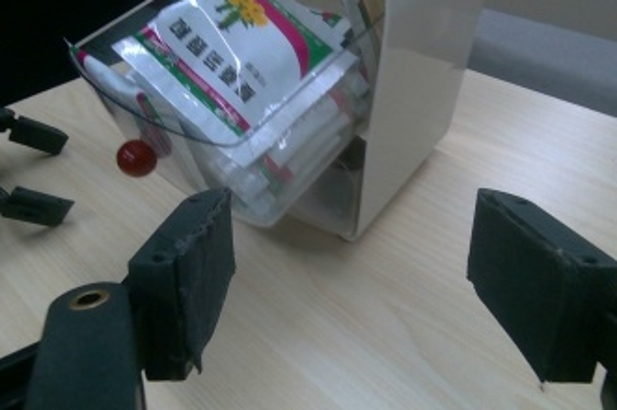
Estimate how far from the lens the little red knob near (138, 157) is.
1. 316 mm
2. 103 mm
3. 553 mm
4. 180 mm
4
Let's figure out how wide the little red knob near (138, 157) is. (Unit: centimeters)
1.6 cm
